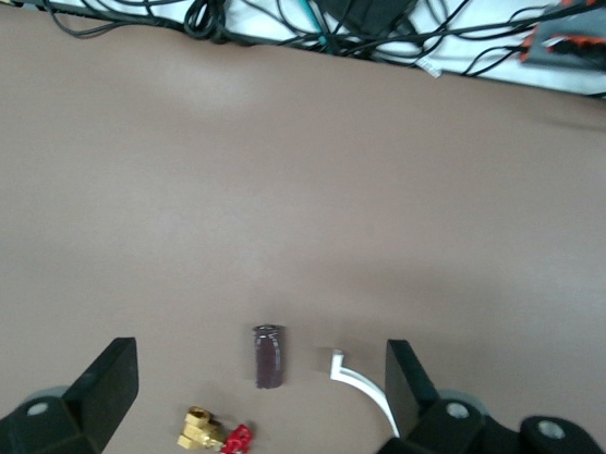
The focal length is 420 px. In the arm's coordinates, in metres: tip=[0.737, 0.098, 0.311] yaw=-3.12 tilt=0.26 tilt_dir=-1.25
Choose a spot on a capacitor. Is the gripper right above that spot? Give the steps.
Capacitor: pixel (268, 356)
Going straight down, the gripper lands at: (302, 301)
Offset right in the picture ≈ -0.036 m
Offset up in the picture ≈ -0.056 m
Picture right, in the arm's axes = (cos(yaw), sin(yaw)) = (cos(-3.12), sin(-3.12)) = (-1.000, -0.022)
Picture up, in the arm's axes = (-sin(yaw), cos(yaw)) = (0.022, -1.000)
Move = offset right * picture right + offset up * picture up = -0.036 * (-1.000, -0.022) + (-0.056) * (0.022, -1.000) = (0.035, 0.057) m
Goal = tip + move = (0.737, 0.098) + (0.035, 0.057) = (0.772, 0.155) m
Length of the move = sqrt(0.035^2 + 0.057^2) = 0.067 m
Lined up (within 0.02 m)? 0.067 >= 0.02, so no
